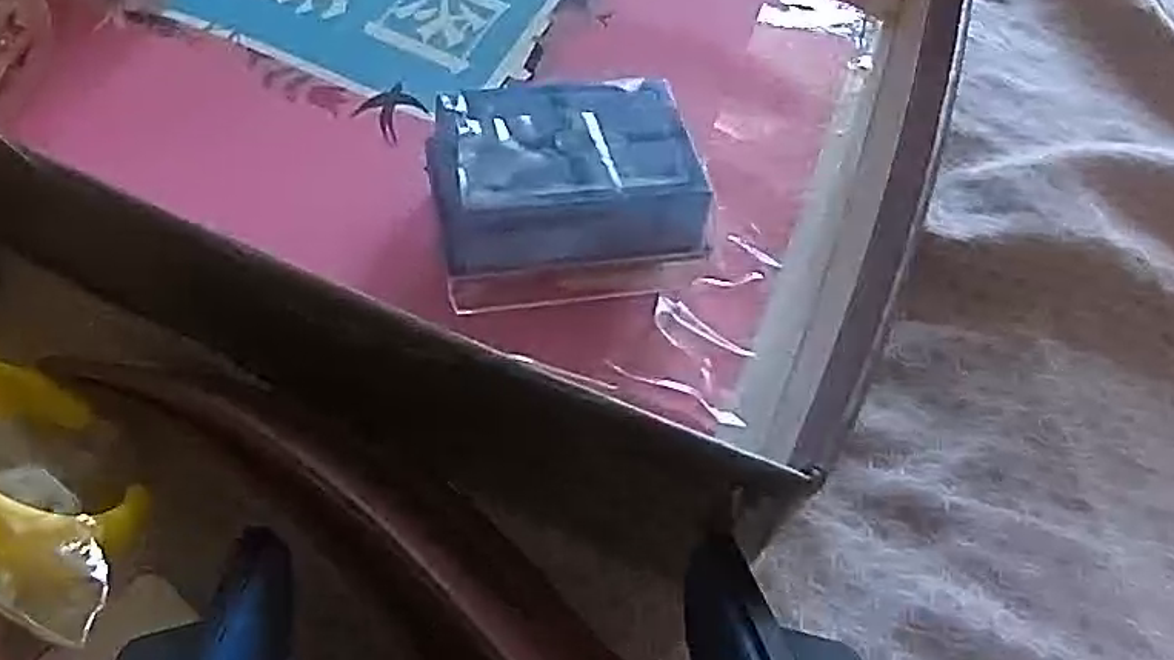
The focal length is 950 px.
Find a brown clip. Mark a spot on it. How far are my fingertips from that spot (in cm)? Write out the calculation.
Where the fingertips would meet: pixel (495, 583), depth ≈ 12.9 cm
Brown clip: pixel (437, 560), depth ≈ 11.6 cm
Ahead = object depth - fingertip depth = 11.6 - 12.9 = -1.3 cm
Right of the fingertips ≈ -0.7 cm
Down from the fingertips ≈ -0.7 cm
Distance = sqrt(ahead^2 + right^2 + down^2) = sqrt((-1.3)^2 + (-0.7)^2 + (-0.7)^2) = 1.6 cm
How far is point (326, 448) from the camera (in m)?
0.129
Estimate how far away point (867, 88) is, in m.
0.200
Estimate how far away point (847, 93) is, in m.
0.199
